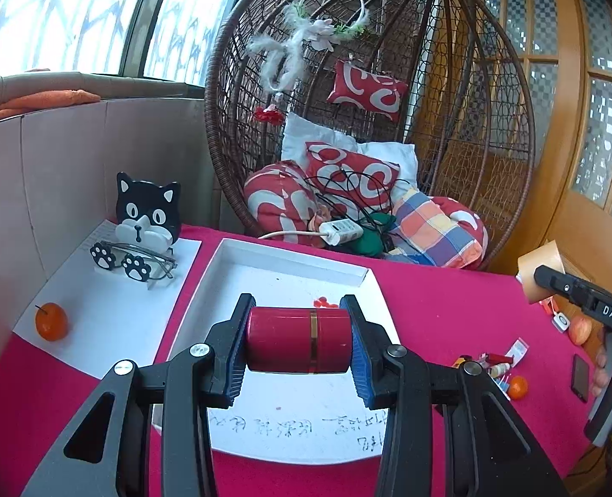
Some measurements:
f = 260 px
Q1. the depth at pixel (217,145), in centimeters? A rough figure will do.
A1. Approx. 45 centimeters.

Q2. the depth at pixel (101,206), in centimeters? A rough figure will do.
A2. Approx. 36 centimeters.

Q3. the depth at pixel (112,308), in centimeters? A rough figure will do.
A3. Approx. 26 centimeters.

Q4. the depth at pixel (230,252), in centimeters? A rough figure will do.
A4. Approx. 41 centimeters.

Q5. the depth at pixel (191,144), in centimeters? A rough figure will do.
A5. Approx. 81 centimeters.

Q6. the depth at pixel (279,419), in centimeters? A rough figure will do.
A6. Approx. 22 centimeters.

